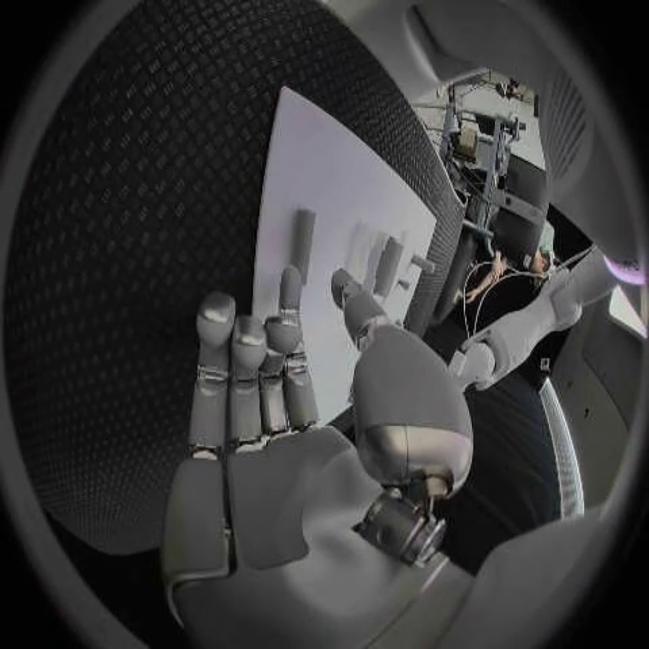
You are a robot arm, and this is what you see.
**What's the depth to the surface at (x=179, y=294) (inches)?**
Looks like 4.1 inches.

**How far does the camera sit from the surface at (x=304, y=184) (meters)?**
Roughly 0.128 meters.

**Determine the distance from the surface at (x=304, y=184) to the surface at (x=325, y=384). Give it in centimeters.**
Just about 22.3 centimeters.

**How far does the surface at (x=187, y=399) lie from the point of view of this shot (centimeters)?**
The camera is 13.8 centimeters from the surface at (x=187, y=399).

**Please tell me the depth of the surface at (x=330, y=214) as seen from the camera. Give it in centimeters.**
It's 15.6 centimeters away.

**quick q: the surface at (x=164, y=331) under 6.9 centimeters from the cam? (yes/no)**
No.

